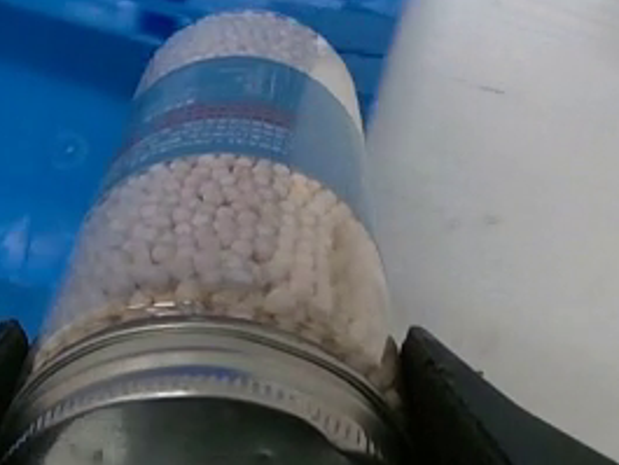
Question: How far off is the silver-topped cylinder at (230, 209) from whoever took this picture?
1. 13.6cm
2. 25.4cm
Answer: 1.

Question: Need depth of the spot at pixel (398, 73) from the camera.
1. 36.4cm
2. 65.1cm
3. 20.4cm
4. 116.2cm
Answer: 1.

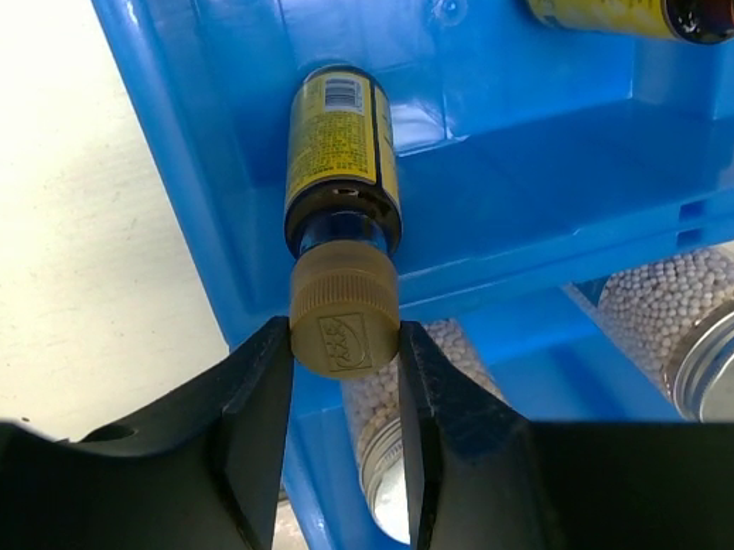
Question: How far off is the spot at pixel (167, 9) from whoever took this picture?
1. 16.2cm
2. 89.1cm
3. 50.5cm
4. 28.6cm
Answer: 1.

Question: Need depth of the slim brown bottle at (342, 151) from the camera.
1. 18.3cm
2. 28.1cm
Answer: 1.

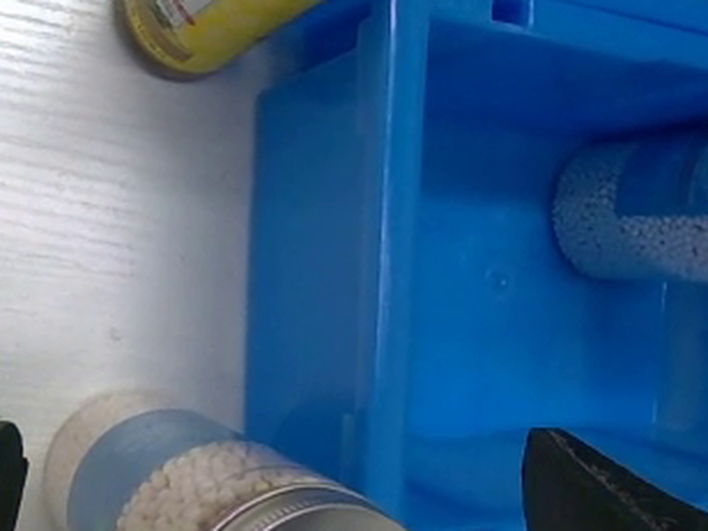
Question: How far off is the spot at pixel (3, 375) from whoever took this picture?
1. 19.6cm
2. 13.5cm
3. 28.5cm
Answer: 3.

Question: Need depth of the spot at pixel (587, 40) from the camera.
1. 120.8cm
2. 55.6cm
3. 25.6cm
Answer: 3.

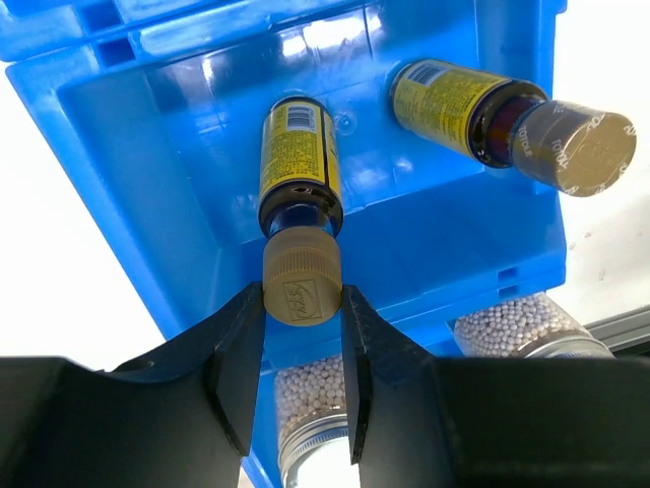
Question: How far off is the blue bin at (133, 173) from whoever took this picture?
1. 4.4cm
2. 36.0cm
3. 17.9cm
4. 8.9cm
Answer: 3.

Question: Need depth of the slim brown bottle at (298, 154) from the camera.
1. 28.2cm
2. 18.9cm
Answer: 2.

